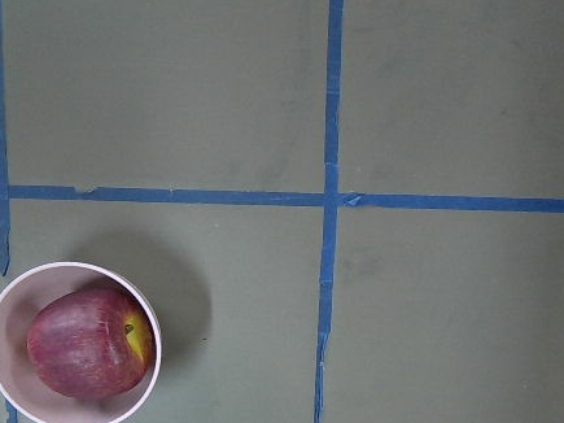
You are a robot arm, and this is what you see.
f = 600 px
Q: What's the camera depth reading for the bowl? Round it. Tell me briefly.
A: The camera is separated from the bowl by 43 centimeters.
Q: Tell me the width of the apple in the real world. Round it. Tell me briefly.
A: To grasp the apple, the gripper must open about 8 centimeters.
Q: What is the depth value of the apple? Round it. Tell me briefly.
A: Seen from the camera, the apple lies at a depth of 41 centimeters.
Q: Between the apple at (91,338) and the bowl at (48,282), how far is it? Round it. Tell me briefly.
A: The bowl at (48,282) and the apple at (91,338) are 6 centimeters apart.
